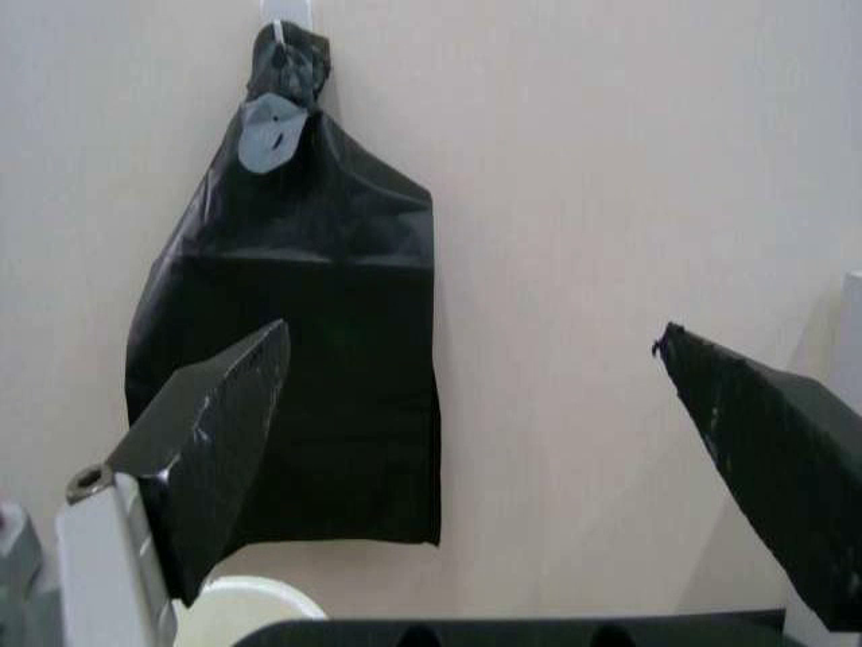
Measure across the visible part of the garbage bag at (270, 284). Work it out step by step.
Actual size: about 28.4 cm
Endpoints: (146, 286), (432, 282)
Size in pixels = sqrt((432 - 146)^2 + (286 - 282)^2) = 286 px
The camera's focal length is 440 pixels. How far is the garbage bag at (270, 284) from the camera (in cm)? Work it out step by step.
Distance from the camera = focal length * actual size / size in pixels = 440 * 28.4 / 286 = 43.7 cm
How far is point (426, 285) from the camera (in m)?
0.422
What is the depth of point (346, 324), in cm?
43.4
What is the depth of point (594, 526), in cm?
56.8
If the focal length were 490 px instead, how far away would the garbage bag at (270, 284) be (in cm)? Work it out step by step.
Distance from the camera = focal length * actual size / size in pixels = 490 * 28.4 / 286 = 48.7 cm
